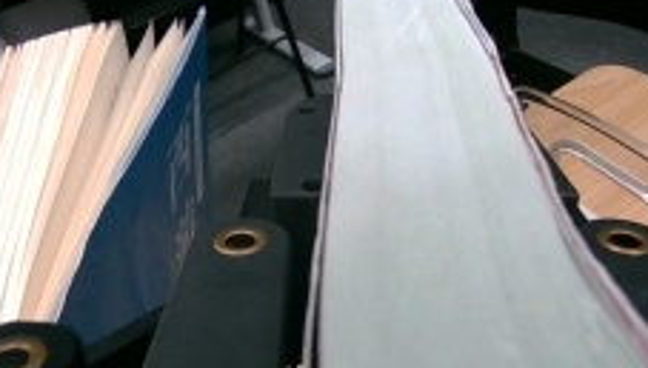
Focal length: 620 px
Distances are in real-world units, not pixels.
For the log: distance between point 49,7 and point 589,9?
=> That's roughly 138.5 cm.
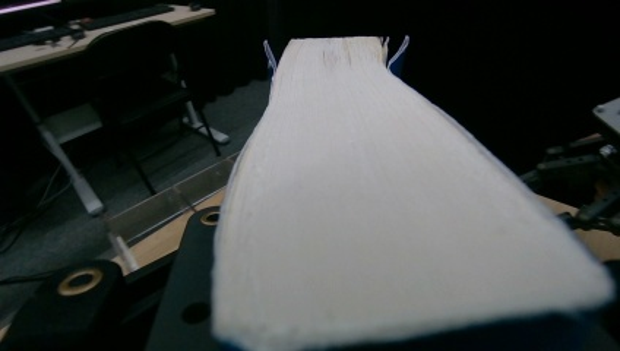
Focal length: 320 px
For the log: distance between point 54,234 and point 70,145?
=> That's roughly 58.1 cm.
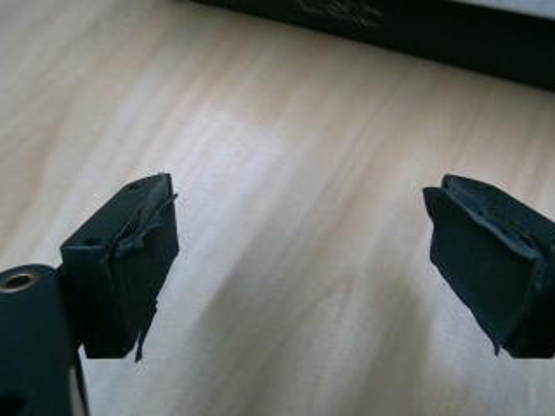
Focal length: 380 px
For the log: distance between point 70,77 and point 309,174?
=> That's roughly 11.6 cm.
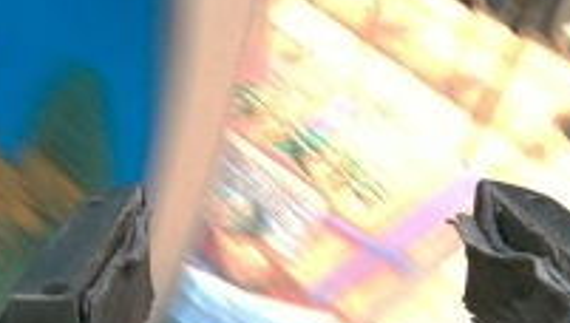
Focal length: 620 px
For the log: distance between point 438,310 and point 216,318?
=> That's roughly 15.1 cm.
